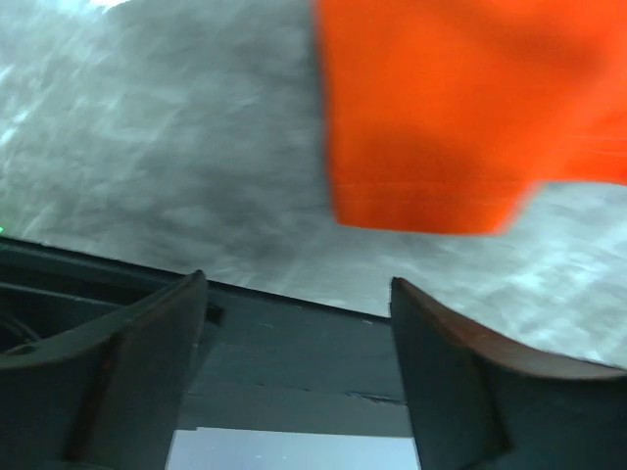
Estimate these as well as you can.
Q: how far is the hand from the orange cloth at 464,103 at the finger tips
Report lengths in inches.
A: 3.5 inches
